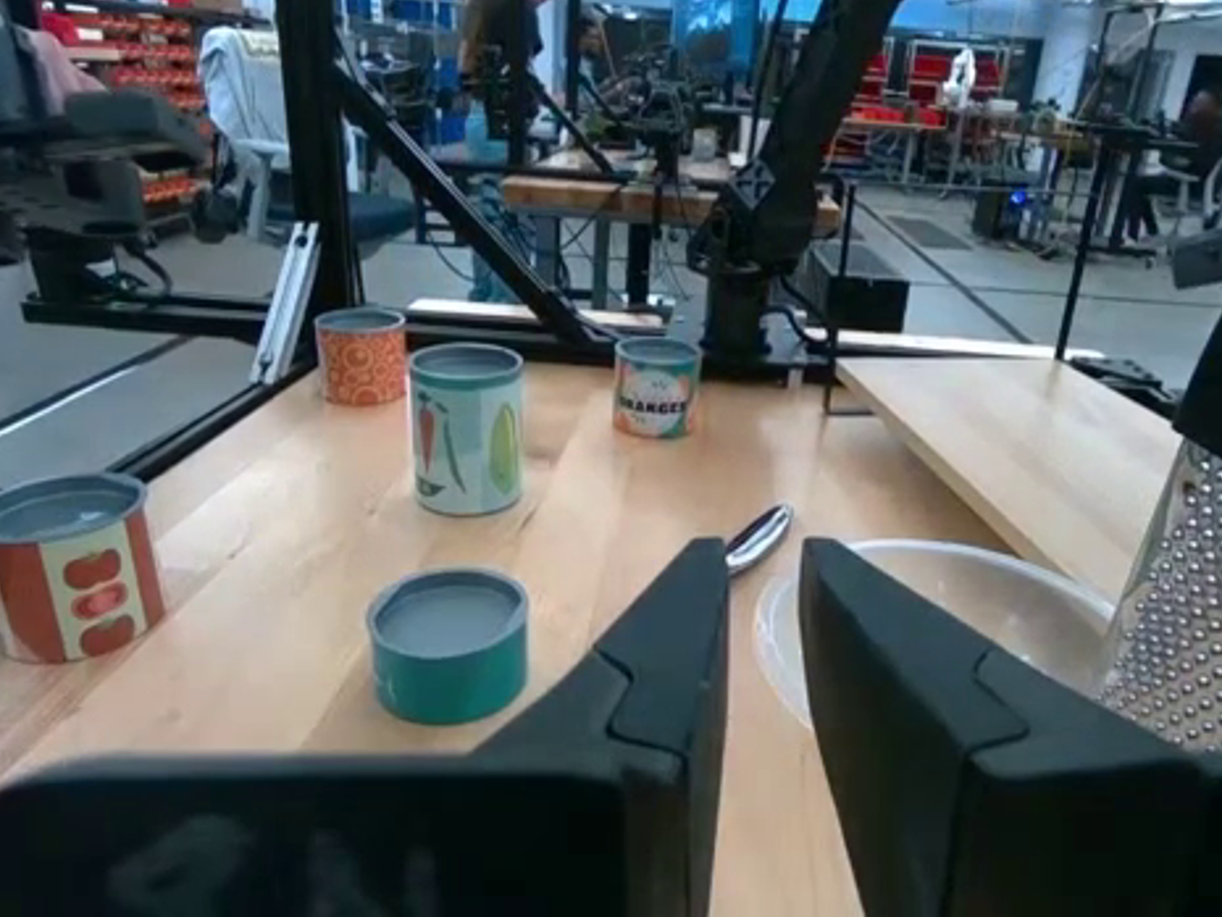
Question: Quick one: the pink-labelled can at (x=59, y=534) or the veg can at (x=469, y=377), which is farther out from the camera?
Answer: My answer is the veg can.

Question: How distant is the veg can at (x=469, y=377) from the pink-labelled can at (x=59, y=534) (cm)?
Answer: That's roughly 19.8cm.

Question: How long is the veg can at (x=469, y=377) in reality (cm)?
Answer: Roughly 10.2cm.

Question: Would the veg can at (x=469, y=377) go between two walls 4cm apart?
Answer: no

